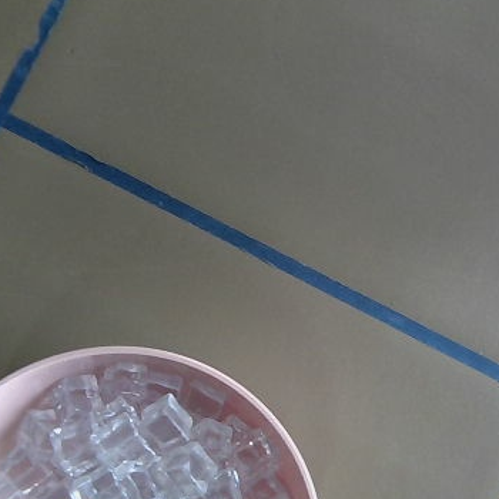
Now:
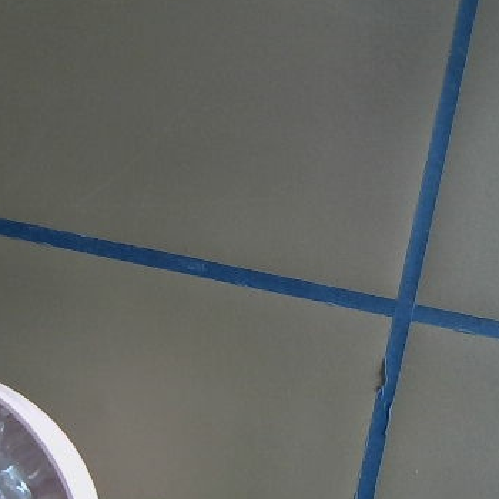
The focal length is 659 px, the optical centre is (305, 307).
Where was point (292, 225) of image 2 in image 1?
[488, 307]
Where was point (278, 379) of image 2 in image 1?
[441, 435]
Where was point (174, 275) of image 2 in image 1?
[375, 322]
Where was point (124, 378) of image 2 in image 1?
[309, 400]
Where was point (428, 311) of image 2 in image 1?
out of view
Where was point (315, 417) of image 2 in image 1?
[463, 475]
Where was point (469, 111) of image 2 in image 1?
out of view
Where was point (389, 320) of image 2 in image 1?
out of view
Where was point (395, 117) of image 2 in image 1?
out of view
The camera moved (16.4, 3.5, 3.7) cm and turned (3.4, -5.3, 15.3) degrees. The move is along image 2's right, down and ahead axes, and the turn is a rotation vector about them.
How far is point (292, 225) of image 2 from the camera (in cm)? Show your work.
In image 1: (488, 307)
Lens distortion: small
With the camera's turn undone = (488, 307) rotated by (-3.4, 5.3, -15.3) degrees = (553, 288)
Parallax in x = 553 - 292 = 261 px
Pixels from centre = 553 - 305 = 248 px
Depth = (focal length * move right - pixels from centre * move ahead) / parallax = (659 * 16.4 - 248 * 3.7) / 261 = (10807.6 - 917.6) / 261 = 9890 / 261 = 37.9 cm
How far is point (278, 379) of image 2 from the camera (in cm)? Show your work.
In image 1: (441, 435)
Lens distortion: small
With the camera's turn undone = (441, 435) rotated by (-3.4, 5.3, -15.3) degrees = (543, 429)
Parallax in x = 543 - 278 = 265 px
Pixels from centre = 543 - 305 = 238 px
Depth = (focal length * move right - pixels from centre * move ahead) / parallax = (659 * 16.4 - 238 * 3.7) / 265 = (10807.6 - 880.6) / 265 = 9927 / 265 = 37.5 cm
